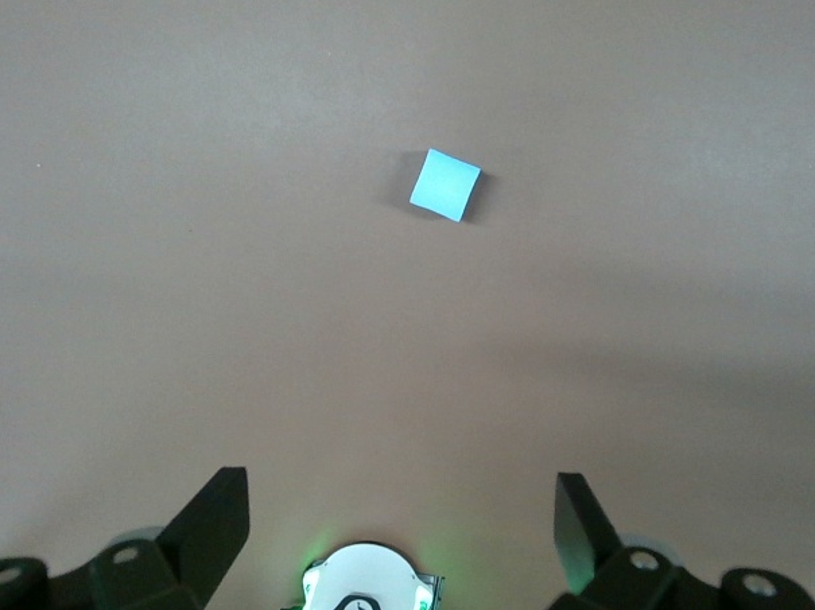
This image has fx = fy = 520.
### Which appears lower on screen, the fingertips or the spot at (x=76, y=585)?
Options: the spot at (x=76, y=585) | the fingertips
the spot at (x=76, y=585)

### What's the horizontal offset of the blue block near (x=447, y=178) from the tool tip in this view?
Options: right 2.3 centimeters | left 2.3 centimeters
right 2.3 centimeters

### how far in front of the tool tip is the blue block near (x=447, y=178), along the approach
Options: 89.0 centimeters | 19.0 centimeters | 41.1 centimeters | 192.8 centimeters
41.1 centimeters

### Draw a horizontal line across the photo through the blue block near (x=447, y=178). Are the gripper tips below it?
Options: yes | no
yes

